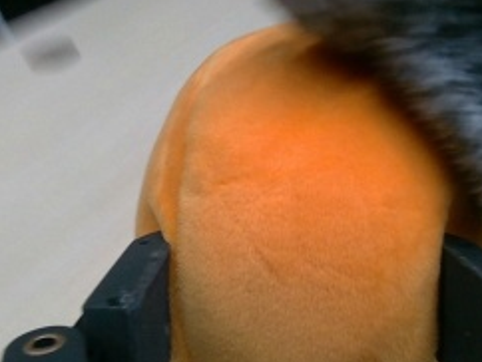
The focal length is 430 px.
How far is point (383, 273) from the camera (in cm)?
8.0
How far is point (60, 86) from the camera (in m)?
0.365
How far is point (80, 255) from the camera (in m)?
0.237
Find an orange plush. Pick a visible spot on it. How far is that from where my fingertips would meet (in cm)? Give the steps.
Where the fingertips would meet: at (297, 259), depth: about 11.4 cm
Orange plush: at (303, 203), depth: about 8.1 cm
Ahead = object depth - fingertip depth = 8.1 - 11.4 = -3.3 cm
Right of the fingertips: about -0.2 cm
Down from the fingertips: about -1.3 cm
Distance = sqrt(ahead^2 + right^2 + down^2) = sqrt((-3.3)^2 + (-0.2)^2 + (-1.3)^2) = 3.6 cm
